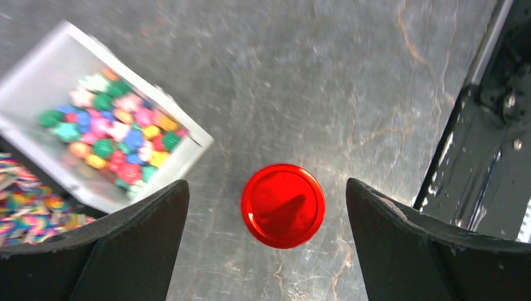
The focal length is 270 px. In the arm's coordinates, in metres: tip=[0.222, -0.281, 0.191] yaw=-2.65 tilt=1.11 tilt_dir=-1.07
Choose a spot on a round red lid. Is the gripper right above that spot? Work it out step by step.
Round red lid: at (282, 197)
Going straight down, the gripper lands at: (267, 192)
Offset right in the picture ≈ 0.010 m
Offset up in the picture ≈ -0.004 m
Picture right, in the arm's axes = (cos(yaw), sin(yaw)) = (cos(-2.65), sin(-2.65)) = (-0.882, -0.472)
Picture up, in the arm's axes = (-sin(yaw), cos(yaw)) = (0.472, -0.882)
Move = offset right · picture right + offset up · picture up = 0.010 · (-0.882, -0.472) + (-0.004) · (0.472, -0.882) = (-0.011, -0.001) m
New position = tip + move = (0.222, -0.281) + (-0.011, -0.001) = (0.211, -0.282) m
Length of the move = √((-0.011)² + (-0.001)²) = 0.011 m
Lined up (within 0.02 m)? 0.011 < 0.02, so yes
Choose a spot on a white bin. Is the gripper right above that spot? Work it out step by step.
White bin: at (69, 56)
Going straight down, the gripper lands at: (267, 192)
Offset right in the picture ≈ -0.212 m
Offset up in the picture ≈ 0.147 m
Picture right, in the arm's axes = (cos(yaw), sin(yaw)) = (cos(-2.65), sin(-2.65)) = (-0.882, -0.472)
Picture up, in the arm's axes = (-sin(yaw), cos(yaw)) = (0.472, -0.882)
Move = offset right · picture right + offset up · picture up = -0.212 · (-0.882, -0.472) + 0.147 · (0.472, -0.882) = (0.256, -0.030) m
New position = tip + move = (0.222, -0.281) + (0.256, -0.030) = (0.478, -0.311) m
Length of the move = √(0.256² + (-0.030)²) = 0.258 m
Lined up (within 0.02 m)? 0.258 ≥ 0.02, so no
